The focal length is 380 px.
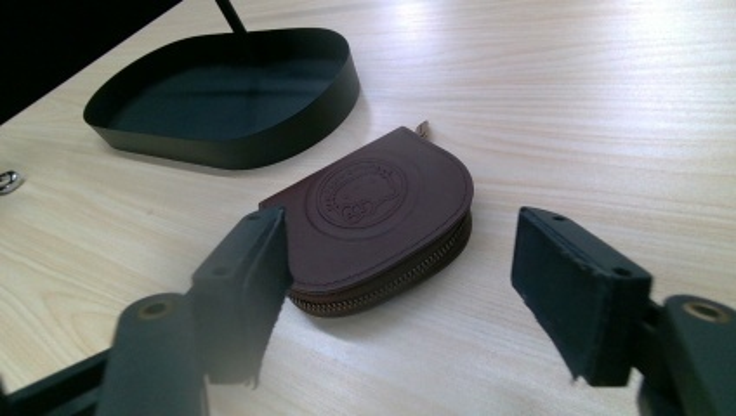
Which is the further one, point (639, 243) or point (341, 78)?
point (341, 78)

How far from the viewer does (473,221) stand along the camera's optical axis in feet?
0.646

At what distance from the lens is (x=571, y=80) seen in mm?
247

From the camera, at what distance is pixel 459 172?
18.5 cm

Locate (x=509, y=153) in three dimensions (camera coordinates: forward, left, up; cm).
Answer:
(22.1, -8.3, 3.2)

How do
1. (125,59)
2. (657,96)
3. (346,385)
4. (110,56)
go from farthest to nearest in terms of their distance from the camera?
(110,56) → (125,59) → (657,96) → (346,385)

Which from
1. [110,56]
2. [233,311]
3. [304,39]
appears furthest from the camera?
[110,56]

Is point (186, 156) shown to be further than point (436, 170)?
Yes

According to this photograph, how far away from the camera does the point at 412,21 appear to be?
1.200ft

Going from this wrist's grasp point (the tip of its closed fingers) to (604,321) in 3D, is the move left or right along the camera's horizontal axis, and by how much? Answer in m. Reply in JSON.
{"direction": "right", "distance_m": 0.034}

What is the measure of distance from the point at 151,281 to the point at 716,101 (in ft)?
1.113

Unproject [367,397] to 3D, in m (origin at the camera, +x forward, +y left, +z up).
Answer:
(0.154, 0.000, -0.078)

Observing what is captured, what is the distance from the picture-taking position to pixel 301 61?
0.365 meters

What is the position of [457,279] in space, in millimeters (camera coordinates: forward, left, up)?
(178, -42, -34)

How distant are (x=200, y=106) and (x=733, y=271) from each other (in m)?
0.396

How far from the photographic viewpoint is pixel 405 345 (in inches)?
6.45

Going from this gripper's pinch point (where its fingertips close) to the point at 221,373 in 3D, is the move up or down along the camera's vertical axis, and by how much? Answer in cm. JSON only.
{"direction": "down", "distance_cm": 2.6}

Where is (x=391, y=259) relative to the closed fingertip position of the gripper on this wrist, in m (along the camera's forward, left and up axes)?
(0.050, -0.001, -0.016)

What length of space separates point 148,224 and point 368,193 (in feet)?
0.580

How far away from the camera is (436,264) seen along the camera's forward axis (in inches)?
6.97

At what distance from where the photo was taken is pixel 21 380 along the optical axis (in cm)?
20.8

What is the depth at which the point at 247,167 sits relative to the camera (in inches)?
10.87

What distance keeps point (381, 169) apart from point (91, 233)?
0.232m

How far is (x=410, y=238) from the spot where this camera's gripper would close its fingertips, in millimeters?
57

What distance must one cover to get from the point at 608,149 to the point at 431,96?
12.3 cm

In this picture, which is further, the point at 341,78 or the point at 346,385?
the point at 341,78
